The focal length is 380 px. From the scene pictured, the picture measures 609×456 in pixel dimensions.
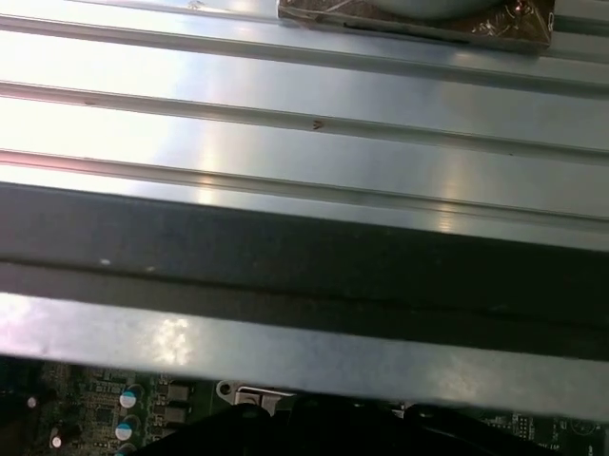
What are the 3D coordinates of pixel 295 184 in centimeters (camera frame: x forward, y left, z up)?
(22.4, 0.4, 2.8)

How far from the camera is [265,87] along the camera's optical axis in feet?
0.727

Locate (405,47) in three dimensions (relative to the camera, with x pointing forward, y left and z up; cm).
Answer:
(22.3, -6.2, 11.0)

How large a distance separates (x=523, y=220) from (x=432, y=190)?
0.058 m

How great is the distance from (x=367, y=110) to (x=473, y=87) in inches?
2.55

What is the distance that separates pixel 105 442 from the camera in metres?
0.183

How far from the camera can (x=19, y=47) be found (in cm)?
21.9

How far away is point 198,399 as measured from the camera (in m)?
0.184

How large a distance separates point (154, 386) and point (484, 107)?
0.238 meters

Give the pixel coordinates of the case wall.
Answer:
(305, 275)

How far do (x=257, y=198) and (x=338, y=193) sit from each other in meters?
0.048

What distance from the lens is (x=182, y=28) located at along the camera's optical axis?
0.729 ft

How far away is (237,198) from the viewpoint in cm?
22.2

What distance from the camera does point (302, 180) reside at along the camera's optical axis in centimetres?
22.2

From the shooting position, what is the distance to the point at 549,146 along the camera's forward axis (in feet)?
0.726
